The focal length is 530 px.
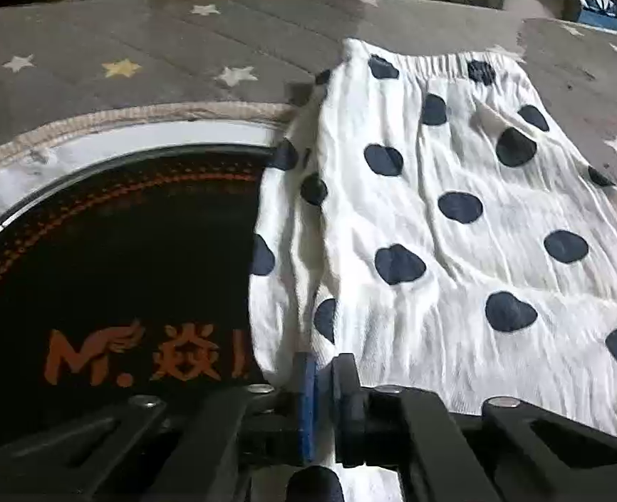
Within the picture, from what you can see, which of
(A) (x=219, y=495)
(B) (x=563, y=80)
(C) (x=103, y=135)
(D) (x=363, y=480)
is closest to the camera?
(A) (x=219, y=495)

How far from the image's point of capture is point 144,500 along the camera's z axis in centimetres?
6.4

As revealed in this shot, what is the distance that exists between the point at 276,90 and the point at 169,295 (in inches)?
5.98

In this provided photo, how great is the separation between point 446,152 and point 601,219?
0.266 feet

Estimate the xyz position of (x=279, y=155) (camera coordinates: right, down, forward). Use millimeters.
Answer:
(-14, -45, 247)

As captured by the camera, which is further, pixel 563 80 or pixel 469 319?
pixel 563 80

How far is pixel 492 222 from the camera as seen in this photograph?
0.217m

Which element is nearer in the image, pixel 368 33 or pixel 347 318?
pixel 347 318

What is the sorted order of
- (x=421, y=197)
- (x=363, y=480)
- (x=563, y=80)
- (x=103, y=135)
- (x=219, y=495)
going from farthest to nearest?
1. (x=563, y=80)
2. (x=103, y=135)
3. (x=421, y=197)
4. (x=363, y=480)
5. (x=219, y=495)

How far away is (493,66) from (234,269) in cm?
18.8

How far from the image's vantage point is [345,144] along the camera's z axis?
0.237 metres

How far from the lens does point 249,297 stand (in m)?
0.195

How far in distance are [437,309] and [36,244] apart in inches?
6.45

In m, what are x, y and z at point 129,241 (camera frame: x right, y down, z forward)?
(-0.074, -0.004, 0.211)

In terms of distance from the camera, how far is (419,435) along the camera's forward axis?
0.084 m

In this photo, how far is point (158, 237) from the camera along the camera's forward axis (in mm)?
214

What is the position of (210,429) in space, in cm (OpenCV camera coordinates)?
(-1.7, 3.1, 8.8)

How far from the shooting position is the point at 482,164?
0.242m

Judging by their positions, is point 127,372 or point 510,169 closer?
point 127,372

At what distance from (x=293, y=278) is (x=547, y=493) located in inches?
5.69

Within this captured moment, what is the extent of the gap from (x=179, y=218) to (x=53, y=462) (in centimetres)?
15.9

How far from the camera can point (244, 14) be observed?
1.221 feet

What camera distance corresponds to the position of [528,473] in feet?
0.226
